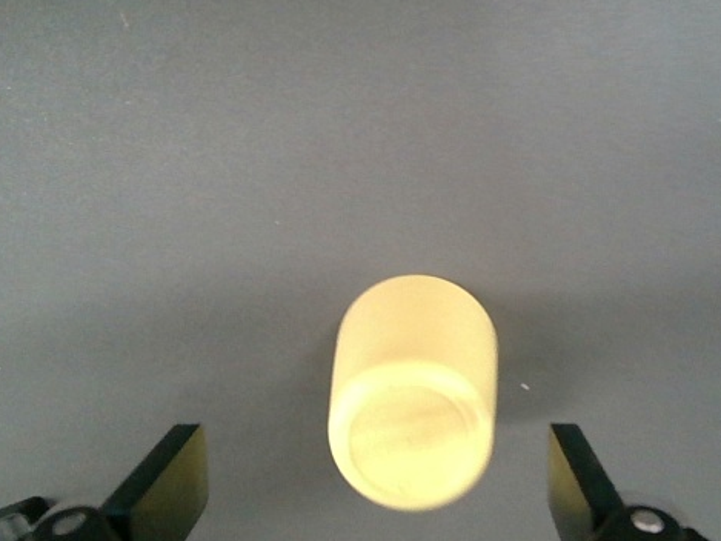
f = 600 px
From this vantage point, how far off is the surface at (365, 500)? 12.1 inches
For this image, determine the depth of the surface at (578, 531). 4.8 inches
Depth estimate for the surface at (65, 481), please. 12.6 inches
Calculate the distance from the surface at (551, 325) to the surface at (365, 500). 5.1 inches
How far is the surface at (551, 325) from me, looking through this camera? 10.9 inches
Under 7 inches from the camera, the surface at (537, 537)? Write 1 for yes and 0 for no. 0
